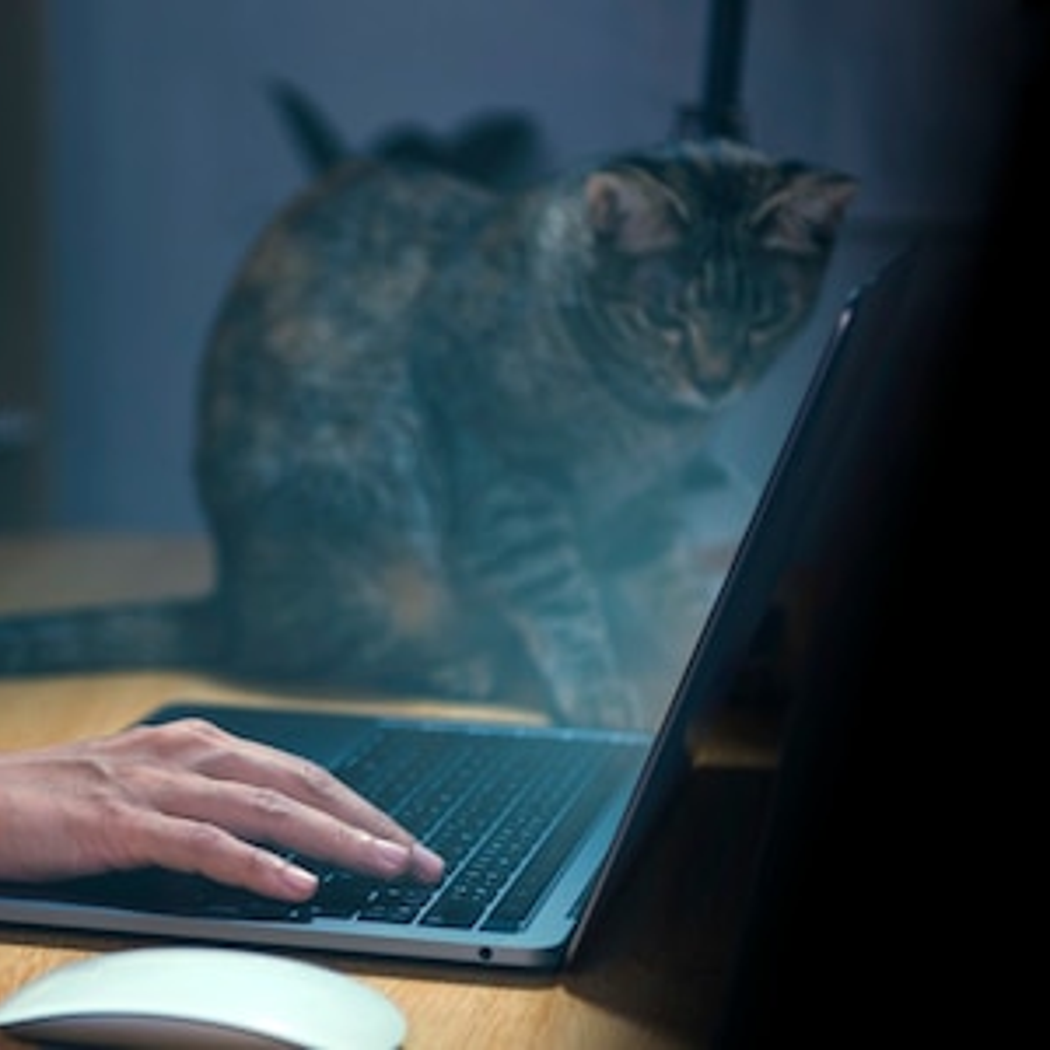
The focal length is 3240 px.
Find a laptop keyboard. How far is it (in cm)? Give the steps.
Location: (449, 813)
Edges: (50, 890), (638, 757)
Apparent size = √((638 − 50)² + (890 − 757)²) = 603 px
Real size ≈ 20.0 cm
Distance from the camera = focal length × real size / apparent size = 3240 × 20.0 / 603 = 107.5 cm
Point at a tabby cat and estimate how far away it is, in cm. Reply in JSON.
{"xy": [456, 435], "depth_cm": 141.4}
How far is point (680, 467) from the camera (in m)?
1.322
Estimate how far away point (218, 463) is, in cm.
148.2
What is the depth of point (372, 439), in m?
1.420
